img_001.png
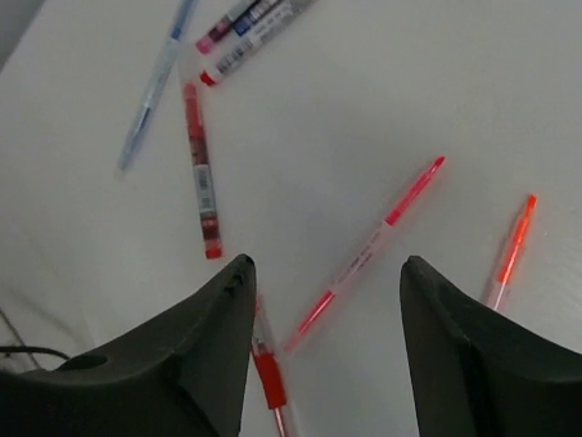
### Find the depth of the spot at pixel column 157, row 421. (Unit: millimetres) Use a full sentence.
From where the picture was taken, the spot at pixel column 157, row 421 is about 67 mm away.

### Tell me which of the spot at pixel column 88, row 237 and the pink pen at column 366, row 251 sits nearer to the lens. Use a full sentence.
In the depth comparison of the spot at pixel column 88, row 237 and the pink pen at column 366, row 251, the closer one is the pink pen at column 366, row 251.

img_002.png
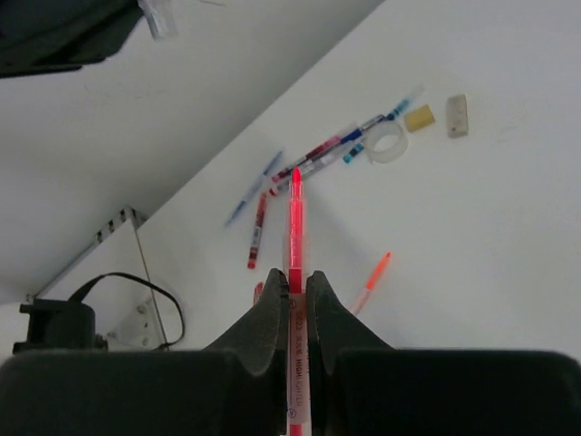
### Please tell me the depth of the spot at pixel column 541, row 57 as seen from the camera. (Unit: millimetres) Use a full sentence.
Relative to the camera, the spot at pixel column 541, row 57 sits at a depth of 447 mm.

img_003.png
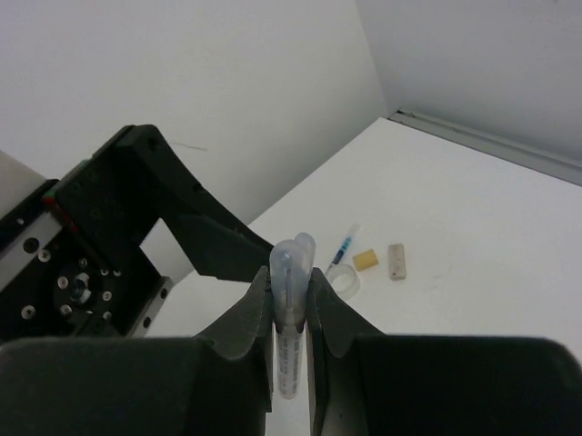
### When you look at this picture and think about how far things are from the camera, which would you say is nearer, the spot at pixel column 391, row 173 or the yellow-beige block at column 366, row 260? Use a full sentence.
Comparing the spot at pixel column 391, row 173 and the yellow-beige block at column 366, row 260, the smaller distance from the camera belongs to the yellow-beige block at column 366, row 260.

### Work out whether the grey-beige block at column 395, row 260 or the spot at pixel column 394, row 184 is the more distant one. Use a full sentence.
Looking at the grey-beige block at column 395, row 260 and the spot at pixel column 394, row 184, the one further back is the spot at pixel column 394, row 184.

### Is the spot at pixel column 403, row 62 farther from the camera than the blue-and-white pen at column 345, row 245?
Yes

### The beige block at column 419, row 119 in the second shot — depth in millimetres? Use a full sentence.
From the lens, the beige block at column 419, row 119 in the second shot is about 484 mm away.

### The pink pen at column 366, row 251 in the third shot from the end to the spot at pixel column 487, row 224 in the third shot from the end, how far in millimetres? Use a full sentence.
Measured point to point, the pink pen at column 366, row 251 in the third shot from the end and the spot at pixel column 487, row 224 in the third shot from the end are 65 mm apart.

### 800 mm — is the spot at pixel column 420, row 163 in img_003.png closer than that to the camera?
Yes

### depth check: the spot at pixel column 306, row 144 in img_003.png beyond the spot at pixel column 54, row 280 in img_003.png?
Yes

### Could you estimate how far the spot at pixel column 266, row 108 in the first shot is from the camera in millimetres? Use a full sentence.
The distance between the lens and the spot at pixel column 266, row 108 in the first shot is 306 mm.

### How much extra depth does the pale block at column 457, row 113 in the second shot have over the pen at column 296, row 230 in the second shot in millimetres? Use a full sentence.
Along the viewing axis, the pale block at column 457, row 113 in the second shot lies beyond the pen at column 296, row 230 in the second shot by 314 mm.

